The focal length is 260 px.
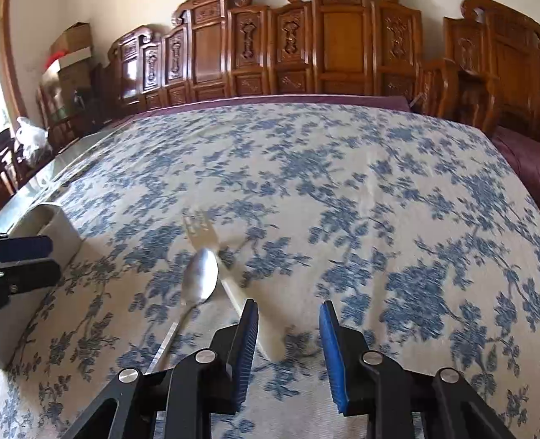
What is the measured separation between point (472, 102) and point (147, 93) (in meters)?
1.738

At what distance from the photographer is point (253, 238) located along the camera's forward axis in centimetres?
21.7

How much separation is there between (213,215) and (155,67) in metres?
1.609

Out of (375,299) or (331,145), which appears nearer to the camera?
(375,299)

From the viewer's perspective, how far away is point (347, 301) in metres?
0.158

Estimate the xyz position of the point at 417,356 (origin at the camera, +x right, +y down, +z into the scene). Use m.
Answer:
(0.087, 0.080, 0.118)

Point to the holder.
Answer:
[52,235]

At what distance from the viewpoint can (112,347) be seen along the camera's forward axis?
14.9 centimetres

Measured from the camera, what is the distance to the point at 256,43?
1.063m

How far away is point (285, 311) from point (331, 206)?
0.115 m

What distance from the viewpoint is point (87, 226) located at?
0.284m

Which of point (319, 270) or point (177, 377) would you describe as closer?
point (177, 377)

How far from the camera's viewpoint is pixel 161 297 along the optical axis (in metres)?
0.181

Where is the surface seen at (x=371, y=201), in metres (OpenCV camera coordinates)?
(0.098, -0.019, 0.237)

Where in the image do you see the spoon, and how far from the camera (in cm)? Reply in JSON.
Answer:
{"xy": [200, 279], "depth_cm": 18.2}

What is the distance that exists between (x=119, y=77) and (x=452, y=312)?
214.5 cm

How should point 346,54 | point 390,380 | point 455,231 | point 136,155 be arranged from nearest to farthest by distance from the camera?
point 390,380, point 455,231, point 136,155, point 346,54

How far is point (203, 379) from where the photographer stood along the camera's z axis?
6.5 cm

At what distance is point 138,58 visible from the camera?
1341 mm
